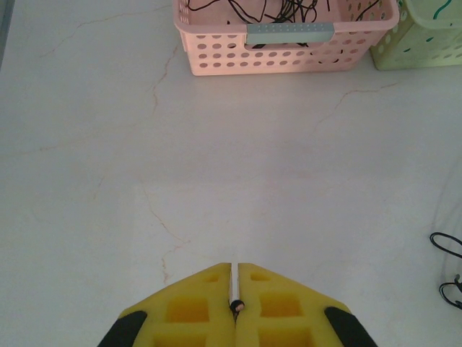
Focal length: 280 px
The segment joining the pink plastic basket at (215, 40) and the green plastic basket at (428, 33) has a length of eight inches.
